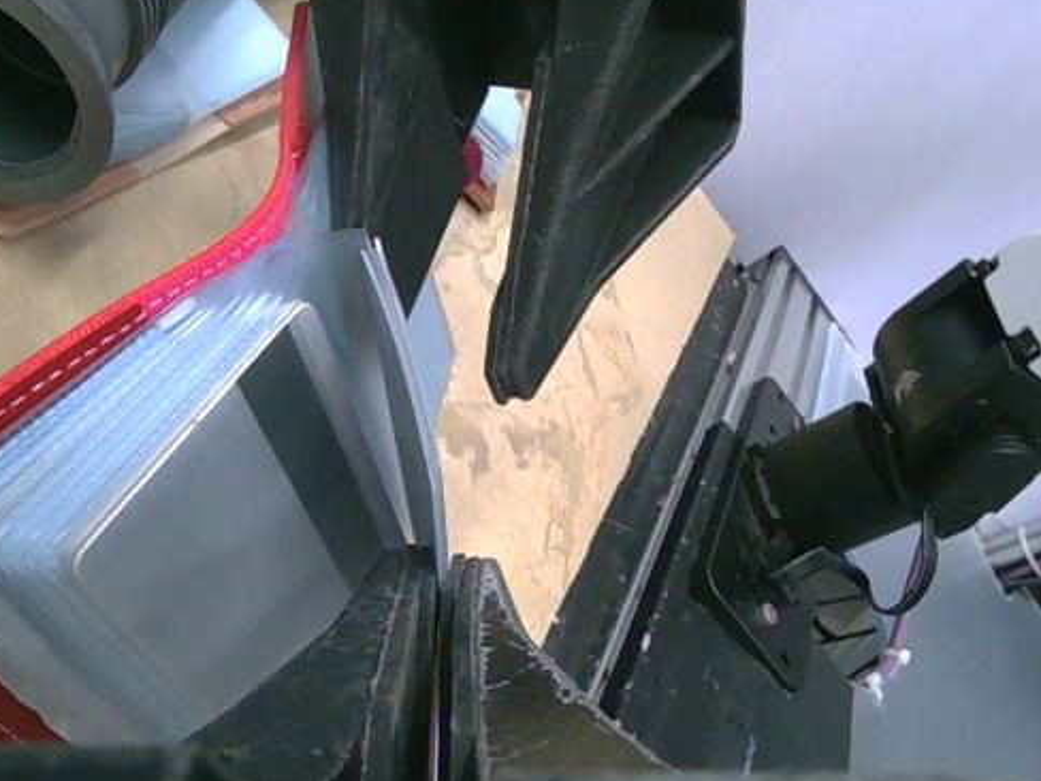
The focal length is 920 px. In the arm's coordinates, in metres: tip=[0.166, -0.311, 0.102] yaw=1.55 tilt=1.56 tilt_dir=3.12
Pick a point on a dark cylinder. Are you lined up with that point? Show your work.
Dark cylinder: pixel (69, 11)
Spot straight below the gripper: (175, 741)
Error right in the image ≈ -0.088 m
Error up in the image ≈ 0.100 m
Image right, in the arm's axes = (cos(yaw), sin(yaw)) = (cos(1.55), sin(1.55)) = (0.021, 1.000)
Image up, in the arm's axes = (-sin(yaw), cos(yaw)) = (-1.000, 0.021)
Move = error right × image right + error up × image up = -0.088 × (0.021, 1.000) + 0.100 × (-1.000, 0.021) = (-0.102, -0.086) m
New position = tip + move = (0.166, -0.311) + (-0.102, -0.086) = (0.064, -0.397) m
Length of the move = √((-0.102)² + (-0.086)²) = 0.133 m
Lined up (within 0.02 m)? 0.133 ≥ 0.02, so no
